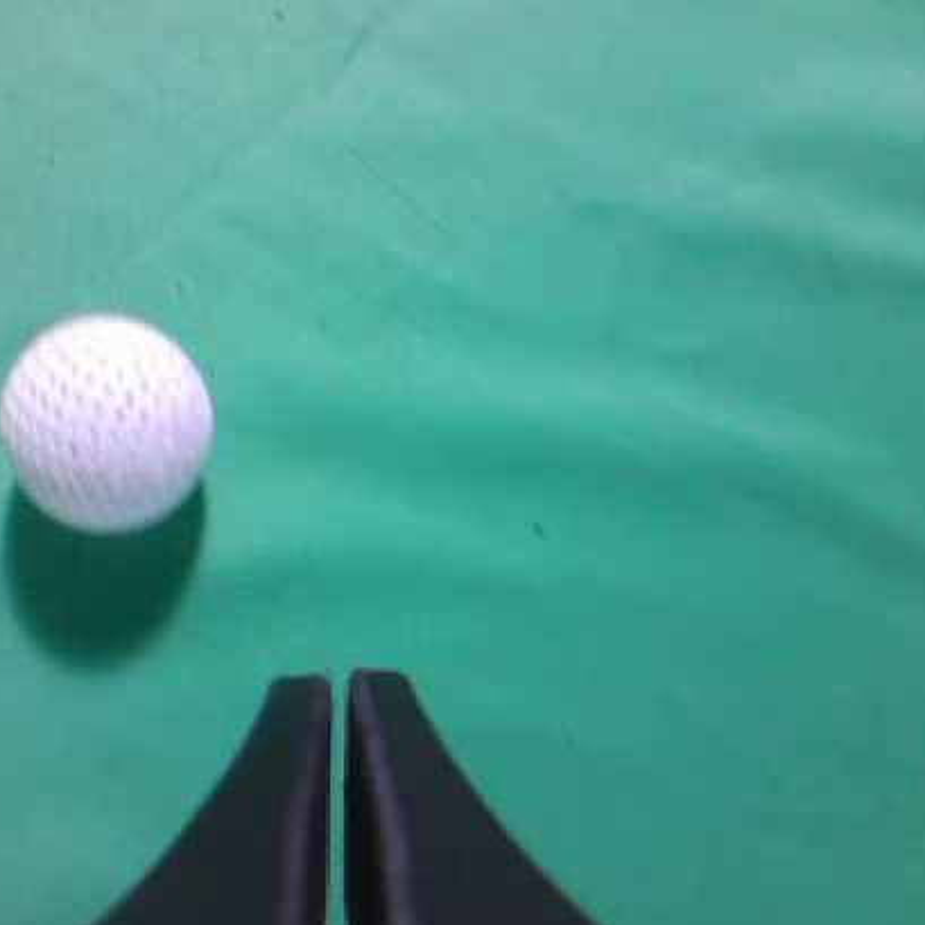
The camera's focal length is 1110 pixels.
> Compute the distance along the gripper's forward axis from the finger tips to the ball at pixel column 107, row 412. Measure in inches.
3.3 inches along the approach axis.
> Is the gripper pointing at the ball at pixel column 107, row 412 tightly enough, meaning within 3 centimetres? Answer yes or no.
no
